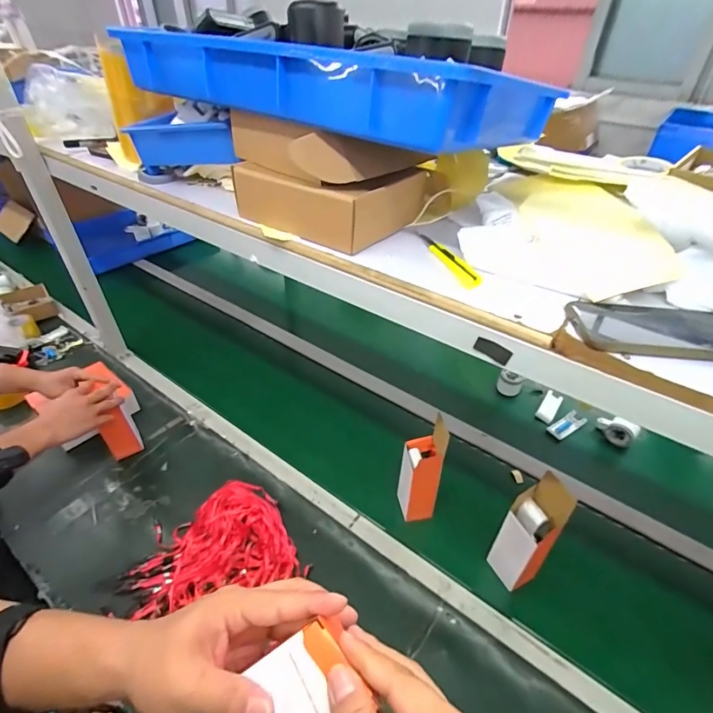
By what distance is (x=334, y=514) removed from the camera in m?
0.83

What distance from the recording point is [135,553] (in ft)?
2.52

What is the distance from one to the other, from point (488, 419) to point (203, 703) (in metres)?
0.97

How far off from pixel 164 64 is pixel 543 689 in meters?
1.03

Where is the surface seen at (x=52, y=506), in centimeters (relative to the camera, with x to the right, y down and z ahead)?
(-60.7, 30.0, 83.4)

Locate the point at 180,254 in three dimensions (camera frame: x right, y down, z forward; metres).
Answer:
(-0.743, -0.430, 1.764)

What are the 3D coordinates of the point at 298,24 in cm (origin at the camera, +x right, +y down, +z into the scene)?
(-5.8, -33.4, 42.0)

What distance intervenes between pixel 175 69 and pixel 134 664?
65.4cm

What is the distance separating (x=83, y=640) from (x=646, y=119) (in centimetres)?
269.4

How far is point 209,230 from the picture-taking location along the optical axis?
2.141 feet

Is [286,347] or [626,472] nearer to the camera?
[626,472]

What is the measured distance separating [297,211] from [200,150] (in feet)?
0.74

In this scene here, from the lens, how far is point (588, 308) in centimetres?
42.1

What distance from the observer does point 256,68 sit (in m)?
0.48

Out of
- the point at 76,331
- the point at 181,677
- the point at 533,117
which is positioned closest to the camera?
the point at 181,677

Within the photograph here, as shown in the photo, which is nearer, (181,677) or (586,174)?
(181,677)

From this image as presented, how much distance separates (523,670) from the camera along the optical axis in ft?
2.09

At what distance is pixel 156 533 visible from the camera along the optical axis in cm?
79.1

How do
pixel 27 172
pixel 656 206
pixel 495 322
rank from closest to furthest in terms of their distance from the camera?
pixel 495 322, pixel 656 206, pixel 27 172

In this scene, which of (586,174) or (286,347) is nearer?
(586,174)

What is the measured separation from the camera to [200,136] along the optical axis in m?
0.62

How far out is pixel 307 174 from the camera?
1.716 feet

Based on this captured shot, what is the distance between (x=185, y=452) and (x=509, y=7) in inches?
105.58
